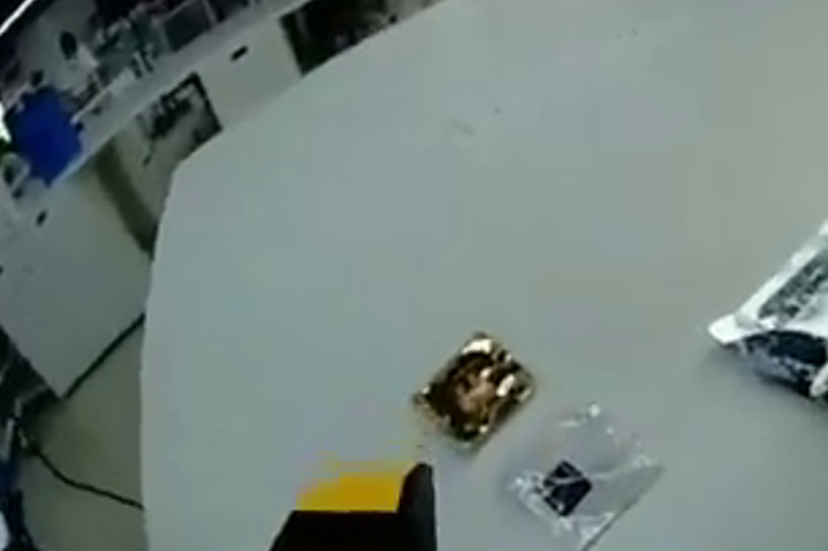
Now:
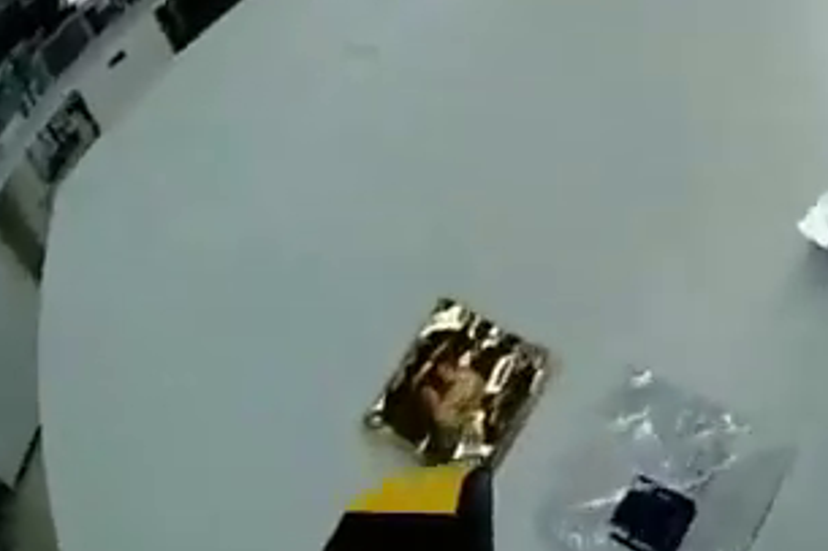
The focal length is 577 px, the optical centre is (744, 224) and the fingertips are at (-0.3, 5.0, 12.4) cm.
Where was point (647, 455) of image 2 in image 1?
[578, 448]
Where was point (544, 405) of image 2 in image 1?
[525, 410]
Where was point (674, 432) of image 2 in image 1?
[598, 436]
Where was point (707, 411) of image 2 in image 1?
[622, 430]
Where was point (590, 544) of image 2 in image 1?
[526, 497]
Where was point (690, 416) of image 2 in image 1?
[611, 431]
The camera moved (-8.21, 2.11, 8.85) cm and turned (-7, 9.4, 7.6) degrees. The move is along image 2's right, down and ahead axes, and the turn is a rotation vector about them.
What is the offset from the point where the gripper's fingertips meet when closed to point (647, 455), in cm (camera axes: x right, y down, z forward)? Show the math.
Match in image 1: (578, 448)
Lens distortion: too large to triangulate
Estimated depth ~ 17.0 cm
Right of the camera ~ -3.1 cm
Down from the camera ~ 7.3 cm
Offset = (right, down, depth) - fingertips = (-3.1, 7.3, 17.0) - (-0.3, 5.0, 12.4) = (-2.8, 2.3, 4.6) cm
Would the fingertips close on that exact spot? no
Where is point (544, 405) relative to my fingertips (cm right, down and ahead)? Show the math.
Match in image 1: (525, 410)
Lens distortion: too large to triangulate
Estimated depth ~ 18.2 cm
Right of the camera ~ -6.9 cm
Down from the camera ~ 6.2 cm
Offset = (right, down, depth) - fingertips = (-6.9, 6.2, 18.2) - (-0.3, 5.0, 12.4) = (-6.6, 1.2, 5.8) cm
Would the fingertips close on that exact spot? no
